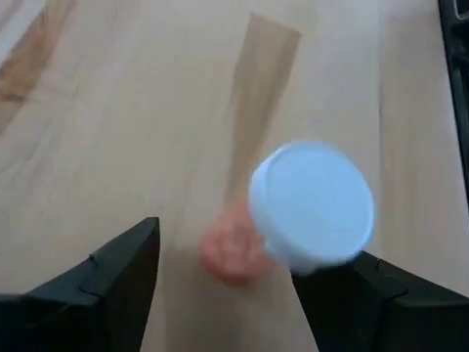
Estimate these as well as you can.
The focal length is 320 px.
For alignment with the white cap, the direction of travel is right.
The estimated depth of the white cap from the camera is 0.06 metres.
